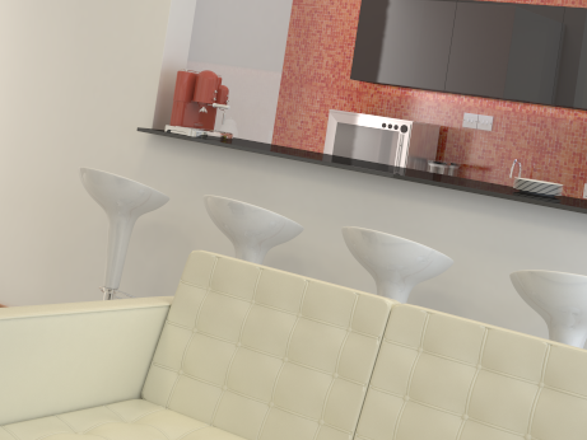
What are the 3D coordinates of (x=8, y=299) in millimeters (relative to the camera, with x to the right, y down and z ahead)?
(-1586, 435, 6394)

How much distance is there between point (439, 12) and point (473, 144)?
99 cm

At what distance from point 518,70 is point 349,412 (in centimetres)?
476

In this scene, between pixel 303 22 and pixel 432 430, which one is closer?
pixel 432 430

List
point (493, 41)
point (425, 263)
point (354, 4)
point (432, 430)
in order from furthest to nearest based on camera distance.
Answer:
1. point (354, 4)
2. point (493, 41)
3. point (425, 263)
4. point (432, 430)

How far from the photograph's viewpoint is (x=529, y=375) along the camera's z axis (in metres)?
3.02

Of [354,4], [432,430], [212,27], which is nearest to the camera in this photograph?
[432,430]

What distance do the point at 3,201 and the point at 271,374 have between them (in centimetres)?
344

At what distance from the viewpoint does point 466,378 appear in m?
3.11

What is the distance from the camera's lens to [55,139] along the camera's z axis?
20.3 feet

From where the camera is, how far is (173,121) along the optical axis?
5599 millimetres

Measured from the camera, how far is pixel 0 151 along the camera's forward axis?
6.47m

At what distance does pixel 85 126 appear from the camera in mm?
6057

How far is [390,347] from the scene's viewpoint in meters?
3.25

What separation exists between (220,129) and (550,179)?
2.57 meters

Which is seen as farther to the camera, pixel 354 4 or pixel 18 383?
pixel 354 4

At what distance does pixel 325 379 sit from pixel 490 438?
54 centimetres

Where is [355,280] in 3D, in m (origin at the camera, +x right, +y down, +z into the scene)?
(0.27, 0.26, 5.04)

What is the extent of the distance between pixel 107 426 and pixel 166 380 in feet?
1.06

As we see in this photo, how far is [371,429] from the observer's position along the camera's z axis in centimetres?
321

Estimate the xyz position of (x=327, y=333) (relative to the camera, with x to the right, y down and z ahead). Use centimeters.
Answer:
(10, 33, 338)

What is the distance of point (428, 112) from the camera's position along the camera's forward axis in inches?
329

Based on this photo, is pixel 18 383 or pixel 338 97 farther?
pixel 338 97
